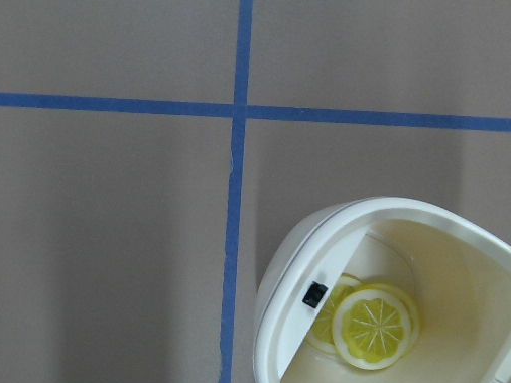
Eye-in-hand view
**Question:** Is the lemon at (372, 324) more than 7.9cm wide, edge to edge?
(A) No
(B) Yes
**Answer:** A

